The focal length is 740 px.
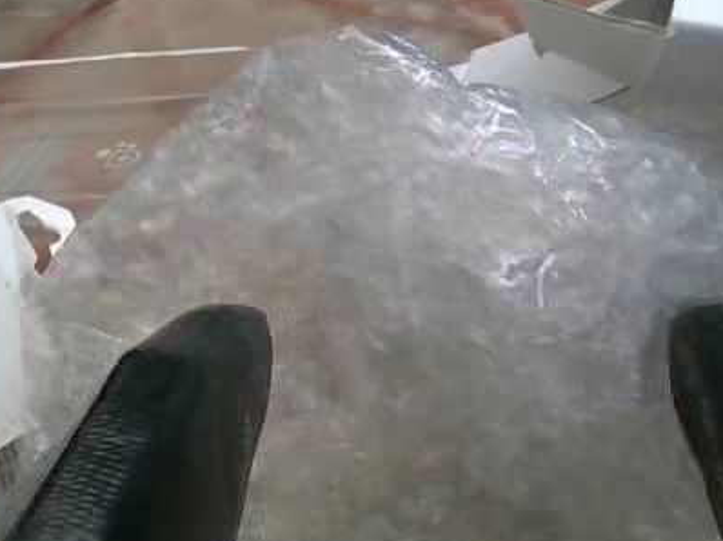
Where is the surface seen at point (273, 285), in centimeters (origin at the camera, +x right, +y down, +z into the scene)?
(-1.3, 0.2, 11.1)

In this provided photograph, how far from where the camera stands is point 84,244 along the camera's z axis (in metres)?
0.13

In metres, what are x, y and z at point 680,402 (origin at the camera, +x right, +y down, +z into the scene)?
(0.040, 0.017, 0.089)

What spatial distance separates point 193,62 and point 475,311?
0.25 meters

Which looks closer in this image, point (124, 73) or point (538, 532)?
point (538, 532)

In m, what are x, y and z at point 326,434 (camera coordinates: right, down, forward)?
(-0.005, 0.025, 0.112)

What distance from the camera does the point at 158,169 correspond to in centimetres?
12.4

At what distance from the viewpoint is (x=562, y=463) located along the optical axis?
0.340ft

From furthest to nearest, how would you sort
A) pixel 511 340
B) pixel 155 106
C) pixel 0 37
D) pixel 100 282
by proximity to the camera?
pixel 0 37, pixel 155 106, pixel 100 282, pixel 511 340

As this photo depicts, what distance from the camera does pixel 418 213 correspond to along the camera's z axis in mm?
101

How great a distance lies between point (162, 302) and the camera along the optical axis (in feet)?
0.40

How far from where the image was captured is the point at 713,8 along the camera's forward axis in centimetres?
10.3

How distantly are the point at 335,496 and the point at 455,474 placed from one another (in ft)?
0.06

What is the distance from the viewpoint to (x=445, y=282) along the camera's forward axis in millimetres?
100

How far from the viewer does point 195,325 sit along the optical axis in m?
0.09

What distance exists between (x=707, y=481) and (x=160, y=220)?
0.292ft

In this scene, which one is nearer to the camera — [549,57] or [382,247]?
[382,247]

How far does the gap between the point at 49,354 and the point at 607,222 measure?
0.10 meters

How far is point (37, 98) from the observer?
31.2 cm

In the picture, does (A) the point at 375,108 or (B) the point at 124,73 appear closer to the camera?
(A) the point at 375,108

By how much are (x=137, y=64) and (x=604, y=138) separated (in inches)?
10.38

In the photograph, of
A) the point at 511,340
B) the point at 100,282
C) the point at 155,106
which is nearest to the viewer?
the point at 511,340
